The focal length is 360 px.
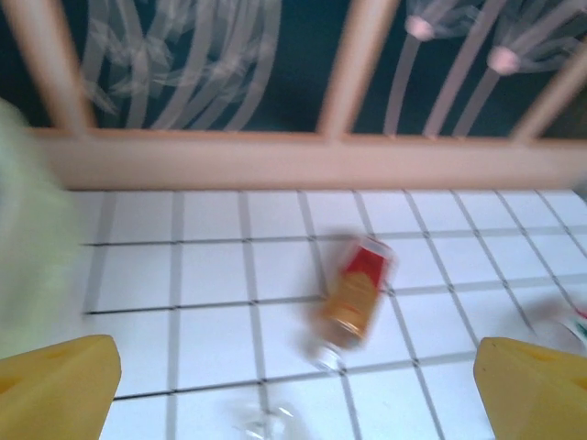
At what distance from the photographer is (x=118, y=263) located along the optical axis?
47.9cm

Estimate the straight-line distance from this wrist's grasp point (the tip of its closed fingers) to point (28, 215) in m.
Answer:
0.15

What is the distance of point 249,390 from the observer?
0.41 meters

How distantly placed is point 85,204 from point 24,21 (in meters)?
0.24

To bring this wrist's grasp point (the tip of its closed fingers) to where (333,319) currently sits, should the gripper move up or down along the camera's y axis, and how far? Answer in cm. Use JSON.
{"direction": "down", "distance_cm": 7.8}

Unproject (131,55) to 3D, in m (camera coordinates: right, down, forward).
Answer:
(-0.180, -0.187, 0.403)

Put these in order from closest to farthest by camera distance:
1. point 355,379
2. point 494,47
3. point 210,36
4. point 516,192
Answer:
point 210,36, point 355,379, point 494,47, point 516,192

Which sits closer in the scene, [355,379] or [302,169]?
[355,379]

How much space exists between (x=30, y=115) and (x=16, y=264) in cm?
37.1

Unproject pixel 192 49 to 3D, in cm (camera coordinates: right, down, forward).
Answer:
(-11.4, -19.6, 41.1)

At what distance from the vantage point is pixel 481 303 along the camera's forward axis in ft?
1.77

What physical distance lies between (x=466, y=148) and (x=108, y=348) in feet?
2.14

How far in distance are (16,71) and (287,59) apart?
0.30 meters

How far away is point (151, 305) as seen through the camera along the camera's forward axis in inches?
17.82

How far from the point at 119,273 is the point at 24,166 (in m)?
0.32

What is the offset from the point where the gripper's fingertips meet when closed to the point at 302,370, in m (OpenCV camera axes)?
(0.011, 0.145, 0.341)

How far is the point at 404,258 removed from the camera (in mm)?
567

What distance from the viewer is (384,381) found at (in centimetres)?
44.3

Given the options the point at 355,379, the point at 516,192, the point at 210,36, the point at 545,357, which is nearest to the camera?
the point at 545,357

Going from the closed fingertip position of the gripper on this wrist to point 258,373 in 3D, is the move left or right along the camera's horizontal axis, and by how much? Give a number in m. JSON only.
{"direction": "left", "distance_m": 0.041}

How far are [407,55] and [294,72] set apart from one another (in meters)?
0.15

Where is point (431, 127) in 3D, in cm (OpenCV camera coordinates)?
(22.1, -14.9, 57.1)

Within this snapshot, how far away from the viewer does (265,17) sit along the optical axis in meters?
0.40

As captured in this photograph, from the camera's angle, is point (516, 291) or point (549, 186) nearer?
point (516, 291)

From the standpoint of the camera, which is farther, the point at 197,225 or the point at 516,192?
the point at 516,192

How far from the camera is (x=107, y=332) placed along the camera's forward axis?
0.42 meters

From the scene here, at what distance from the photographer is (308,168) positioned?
0.59m
